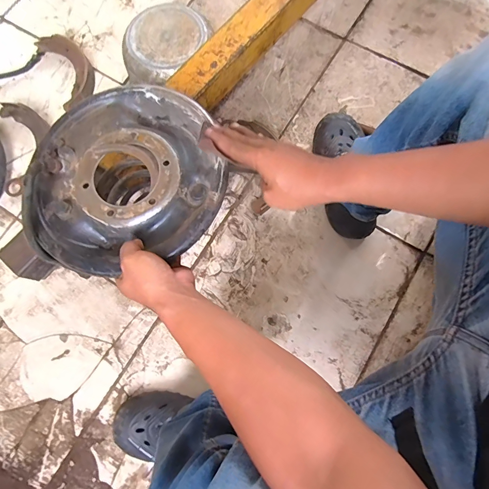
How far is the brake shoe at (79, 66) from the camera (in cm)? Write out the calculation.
Edge pixels: (54, 34), (83, 99)
Physical size parallel to the image plane ≈ 17.5 cm
Apparent size = √((83 - 54)² + (99 - 34)²) = 71 px
Focal length ≈ 340 px
Depth = focal length · physical size / apparent size = 340 · 17.5 / 71 = 83.8 cm
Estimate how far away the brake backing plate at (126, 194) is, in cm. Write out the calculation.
Edge pixels: (24, 180), (227, 180)
Physical size parallel to the image plane ≈ 27.0 cm
Apparent size = 227 - 24 = 203 px
Depth = focal length · physical size / apparent size = 340 · 27.0 / 203 = 45.2 cm
